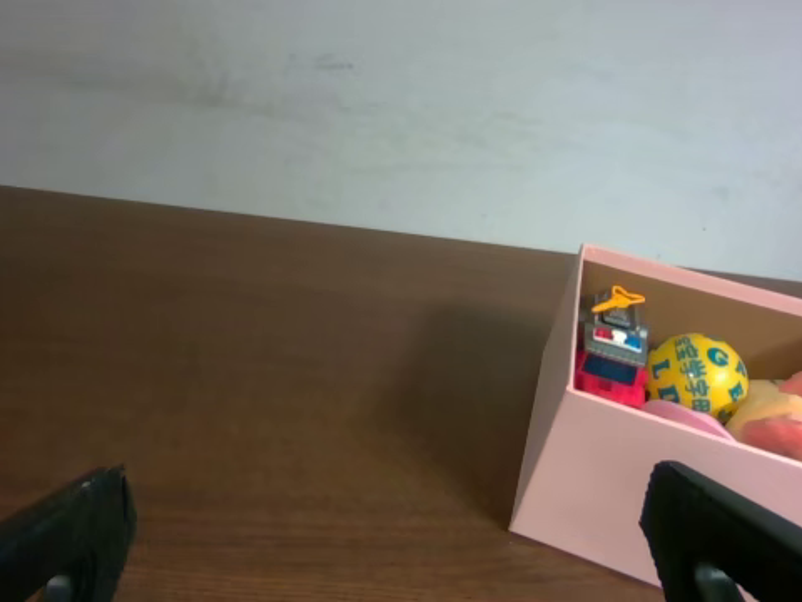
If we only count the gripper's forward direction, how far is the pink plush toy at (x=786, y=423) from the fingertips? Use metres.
0.169 metres.
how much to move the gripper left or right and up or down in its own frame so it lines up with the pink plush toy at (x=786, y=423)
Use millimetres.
219 millimetres right, 121 millimetres down.
